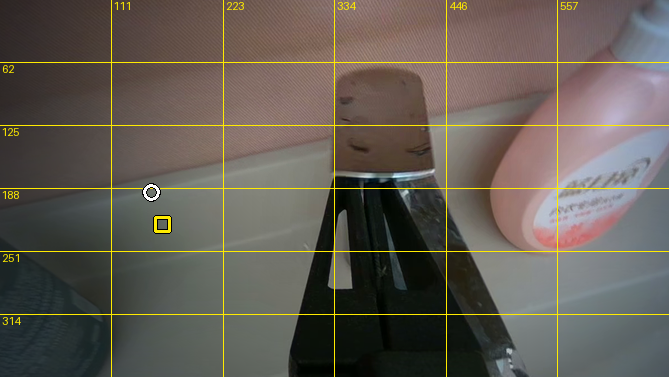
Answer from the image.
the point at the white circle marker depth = 0.233 metres.
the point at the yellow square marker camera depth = 0.247 metres.
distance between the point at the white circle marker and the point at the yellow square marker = 0.026 metres.
